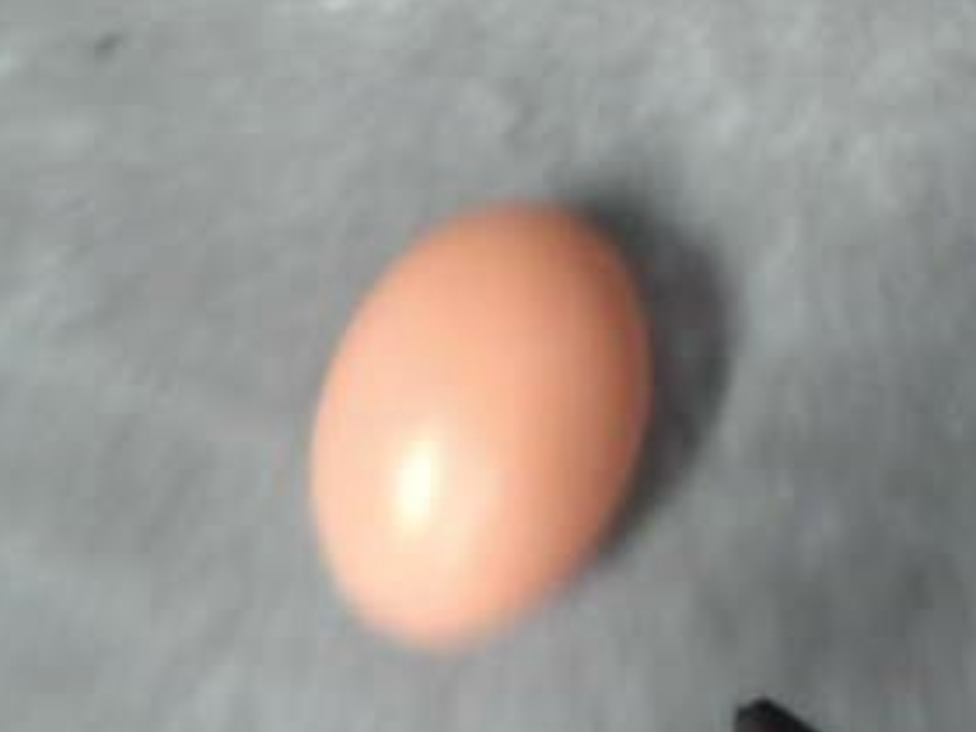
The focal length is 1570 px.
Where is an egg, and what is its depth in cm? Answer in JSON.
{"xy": [484, 404], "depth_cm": 19.7}
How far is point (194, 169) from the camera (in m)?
0.26
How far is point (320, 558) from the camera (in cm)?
23.9
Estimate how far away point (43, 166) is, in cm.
27.1
